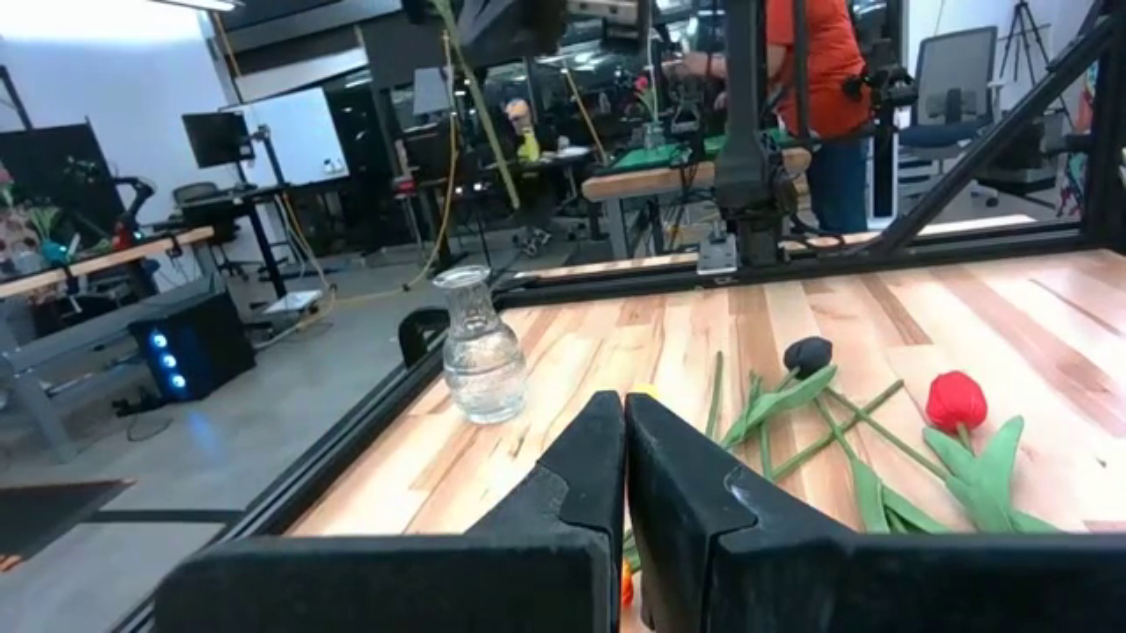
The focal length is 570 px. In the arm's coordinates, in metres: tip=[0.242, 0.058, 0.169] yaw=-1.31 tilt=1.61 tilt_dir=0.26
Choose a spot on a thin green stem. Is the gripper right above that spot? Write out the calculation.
Thin green stem: at (882, 429)
Spot straight below the gripper: below the picture
Error right in the picture ≈ 0.178 m
Error up in the picture ≈ 0.252 m
Picture right, in the arm's axes = (cos(yaw), sin(yaw)) = (cos(-1.31), sin(-1.31)) = (0.258, -0.966)
Picture up, in the arm's axes = (-sin(yaw), cos(yaw)) = (0.966, 0.258)
Move = error right · picture right + error up · picture up = 0.178 · (0.258, -0.966) + 0.252 · (0.966, 0.258) = (0.289, -0.107) m
Goal = tip + move = (0.242, 0.058) + (0.289, -0.107) = (0.531, -0.049) m
Distance to move = √(0.289² + (-0.107)²) = 0.308 m
Lined up (within 0.02 m)? 0.308 ≥ 0.02, so no
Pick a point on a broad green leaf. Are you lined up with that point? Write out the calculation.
Broad green leaf: at (792, 398)
Spot straight below the gripper: below the picture
Error right in the picture ≈ 0.131 m
Error up in the picture ≈ 0.289 m
Picture right, in the arm's axes = (cos(yaw), sin(yaw)) = (cos(-1.31), sin(-1.31)) = (0.258, -0.966)
Picture up, in the arm's axes = (-sin(yaw), cos(yaw)) = (0.966, 0.258)
Move = error right · picture right + error up · picture up = 0.131 · (0.258, -0.966) + 0.289 · (0.966, 0.258) = (0.313, -0.052) m
Goal = tip + move = (0.242, 0.058) + (0.313, -0.052) = (0.555, 0.006) m
Distance to move = √(0.313² + (-0.052)²) = 0.317 m
Lined up (within 0.02 m)? 0.317 ≥ 0.02, so no
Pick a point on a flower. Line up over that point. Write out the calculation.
Flower: at (956, 401)
Spot straight below the gripper: below the picture
Error right in the picture ≈ 0.220 m
Error up in the picture ≈ 0.240 m
Picture right, in the arm's axes = (cos(yaw), sin(yaw)) = (cos(-1.31), sin(-1.31)) = (0.258, -0.966)
Picture up, in the arm's axes = (-sin(yaw), cos(yaw)) = (0.966, 0.258)
Move = error right · picture right + error up · picture up = 0.220 · (0.258, -0.966) + 0.240 · (0.966, 0.258) = (0.289, -0.151) m
Goal = tip + move = (0.242, 0.058) + (0.289, -0.151) = (0.531, -0.093) m
Distance to move = √(0.289² + (-0.151)²) = 0.326 m
Lined up already (within 0.02 m)? 0.326 ≥ 0.02, so no
